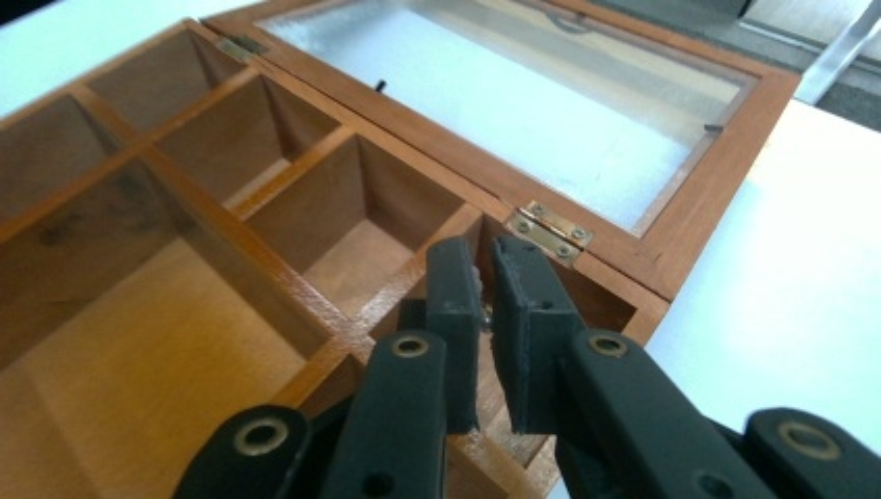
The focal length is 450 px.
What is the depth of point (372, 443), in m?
0.052
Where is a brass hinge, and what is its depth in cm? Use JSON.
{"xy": [537, 223], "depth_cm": 15.0}
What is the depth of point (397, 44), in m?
0.286
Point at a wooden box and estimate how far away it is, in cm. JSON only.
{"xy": [231, 308], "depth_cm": 19.4}
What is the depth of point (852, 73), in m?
1.101
